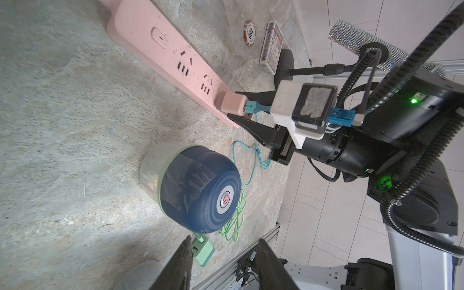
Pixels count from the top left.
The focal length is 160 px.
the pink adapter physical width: 1.4 inches.
